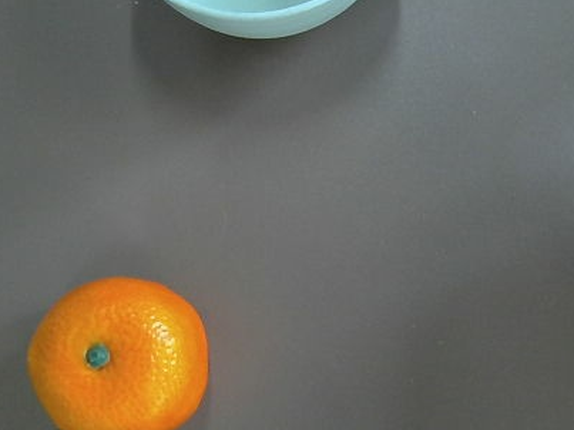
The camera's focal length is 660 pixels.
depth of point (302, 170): 31.8 cm
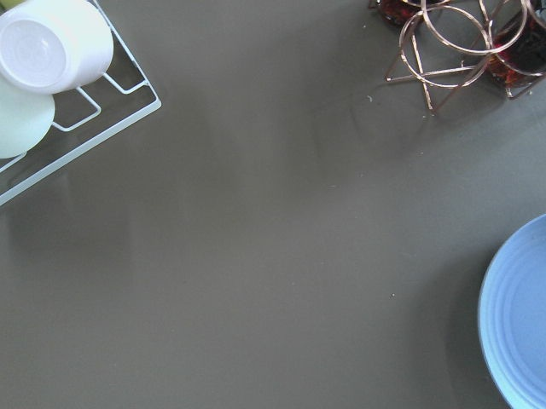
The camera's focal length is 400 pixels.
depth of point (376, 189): 41.7 cm
